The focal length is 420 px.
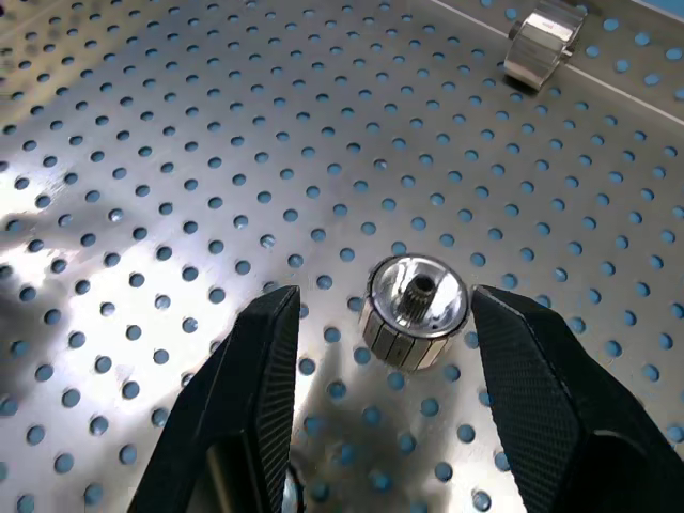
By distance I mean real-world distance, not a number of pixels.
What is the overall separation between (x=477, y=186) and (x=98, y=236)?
163mm

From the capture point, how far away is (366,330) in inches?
5.69

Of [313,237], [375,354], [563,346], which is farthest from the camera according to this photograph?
[313,237]

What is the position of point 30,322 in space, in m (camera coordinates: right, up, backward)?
(-0.117, -0.026, -0.160)

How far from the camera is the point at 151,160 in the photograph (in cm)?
18.9

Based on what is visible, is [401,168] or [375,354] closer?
[375,354]

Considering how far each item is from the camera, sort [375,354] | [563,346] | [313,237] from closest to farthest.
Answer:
[563,346] < [375,354] < [313,237]

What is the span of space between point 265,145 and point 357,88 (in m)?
0.055

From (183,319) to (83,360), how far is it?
0.038m

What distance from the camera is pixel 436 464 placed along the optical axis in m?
0.143

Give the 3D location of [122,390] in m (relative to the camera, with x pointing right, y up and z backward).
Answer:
(-0.077, -0.049, -0.150)

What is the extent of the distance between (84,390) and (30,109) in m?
0.141

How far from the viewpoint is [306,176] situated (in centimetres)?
18.6

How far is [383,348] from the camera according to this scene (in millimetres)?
142

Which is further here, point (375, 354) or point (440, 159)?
point (440, 159)

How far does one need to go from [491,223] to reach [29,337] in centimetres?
18.8

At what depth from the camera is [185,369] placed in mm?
154

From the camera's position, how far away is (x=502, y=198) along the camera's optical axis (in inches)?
7.22

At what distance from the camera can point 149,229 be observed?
0.176 meters

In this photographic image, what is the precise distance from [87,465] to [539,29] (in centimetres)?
24.8

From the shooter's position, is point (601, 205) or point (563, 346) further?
point (601, 205)

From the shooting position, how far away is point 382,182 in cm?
18.5

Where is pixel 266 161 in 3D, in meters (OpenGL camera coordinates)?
(-0.031, 0.042, -0.189)
